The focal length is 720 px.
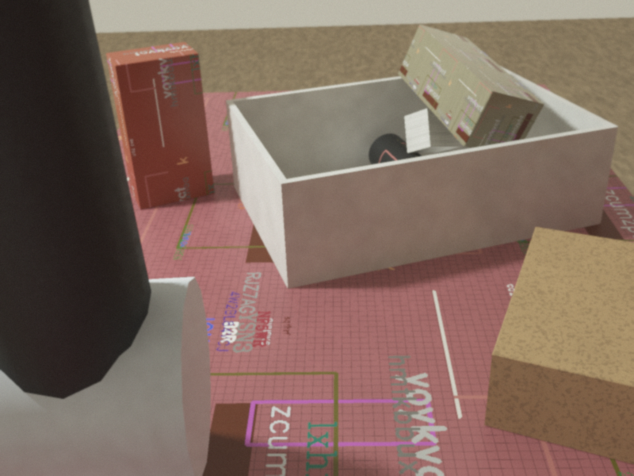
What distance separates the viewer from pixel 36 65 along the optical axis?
0.775ft

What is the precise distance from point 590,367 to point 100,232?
37.7 cm

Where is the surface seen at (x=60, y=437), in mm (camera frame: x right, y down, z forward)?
(-112, 87, 316)

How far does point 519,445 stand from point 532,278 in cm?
14.5

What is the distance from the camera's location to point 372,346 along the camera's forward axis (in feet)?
2.16

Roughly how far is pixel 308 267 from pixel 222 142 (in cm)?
42.2

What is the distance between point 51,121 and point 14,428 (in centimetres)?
14.5

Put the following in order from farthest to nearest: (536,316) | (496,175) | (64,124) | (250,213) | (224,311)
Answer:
(250,213) → (496,175) → (224,311) → (536,316) → (64,124)

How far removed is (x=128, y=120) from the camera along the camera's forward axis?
2.806 ft

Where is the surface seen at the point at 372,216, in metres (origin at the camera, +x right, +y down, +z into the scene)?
(0.056, -0.021, 0.737)

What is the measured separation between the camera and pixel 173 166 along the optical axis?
904 millimetres

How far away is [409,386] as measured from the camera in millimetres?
611

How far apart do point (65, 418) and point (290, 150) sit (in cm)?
67.4

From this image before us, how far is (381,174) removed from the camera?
2.351 feet

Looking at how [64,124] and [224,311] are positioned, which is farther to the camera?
[224,311]

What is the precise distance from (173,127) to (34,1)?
66.3 centimetres

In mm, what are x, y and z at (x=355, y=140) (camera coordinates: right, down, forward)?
(52, -132, 978)

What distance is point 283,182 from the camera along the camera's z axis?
69.0cm

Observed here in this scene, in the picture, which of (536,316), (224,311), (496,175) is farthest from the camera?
(496,175)

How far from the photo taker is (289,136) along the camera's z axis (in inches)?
37.18

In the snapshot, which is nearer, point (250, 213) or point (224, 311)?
point (224, 311)

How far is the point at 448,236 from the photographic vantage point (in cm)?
78.0

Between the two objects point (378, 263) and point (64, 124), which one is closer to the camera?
point (64, 124)
